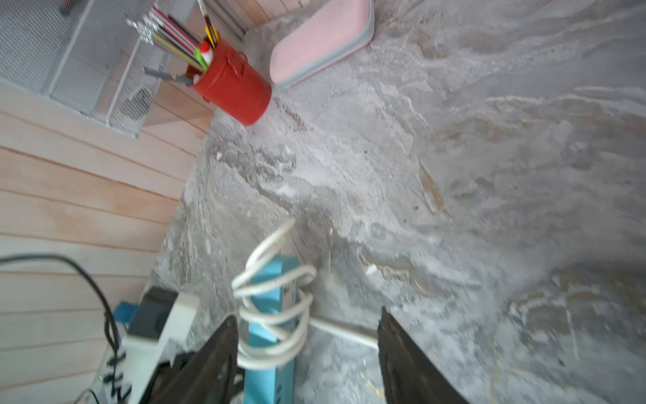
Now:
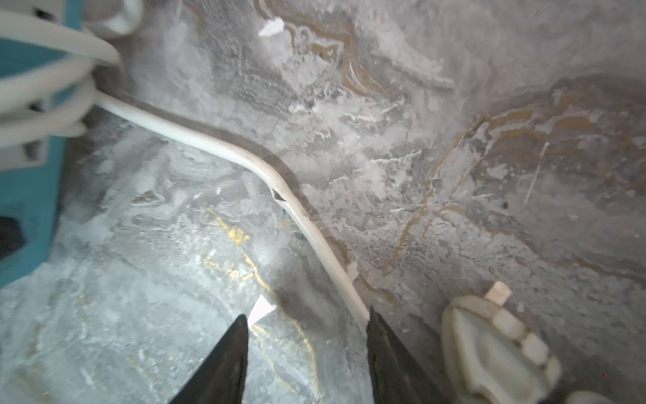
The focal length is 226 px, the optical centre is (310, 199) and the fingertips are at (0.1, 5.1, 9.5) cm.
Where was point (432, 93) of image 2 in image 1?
[469, 290]
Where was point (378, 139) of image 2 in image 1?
[447, 322]
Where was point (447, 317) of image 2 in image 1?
out of view
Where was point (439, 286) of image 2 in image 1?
out of view
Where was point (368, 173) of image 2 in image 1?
[449, 345]
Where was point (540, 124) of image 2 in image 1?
[554, 300]
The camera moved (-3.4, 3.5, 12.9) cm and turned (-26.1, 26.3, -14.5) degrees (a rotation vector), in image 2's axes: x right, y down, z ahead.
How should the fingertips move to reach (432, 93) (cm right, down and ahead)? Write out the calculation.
In image 1: (469, 290)
Lens distortion: small
Without the rotation = (469, 290) rotated by (26.1, -26.3, 14.5) degrees = (329, 193)
Shift in x = 329 - 432 = -103 px
Pixels from centre = 329 - 310 = 19 px
Depth = (focal length × move right - pixels from centre × move ahead) / shift = (226 × (-3.4) - 19 × 12.9) / (-103) = (-768.4 - 245.1) / (-103) = -1013.5 / (-103) = 9.8 cm
Right of the camera ≈ 5.4 cm
Down from the camera ≈ -4.3 cm
From the fingertips = (right, down, depth) - fingertips = (5.4, -4.3, 9.8) - (0.1, 5.1, 9.5) = (5.3, -9.4, 0.3) cm
Between the fingers? no
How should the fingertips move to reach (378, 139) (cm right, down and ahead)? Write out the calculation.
In image 1: (447, 322)
Lens distortion: small, but non-square pixels can throw off triangulation
Depth by eye ≈ 10.6 cm
Right of the camera ≈ 3.2 cm
Down from the camera ≈ -2.6 cm
From the fingertips = (right, down, depth) - fingertips = (3.2, -2.6, 10.6) - (0.1, 5.1, 9.5) = (3.1, -7.7, 1.1) cm
Between the fingers? no
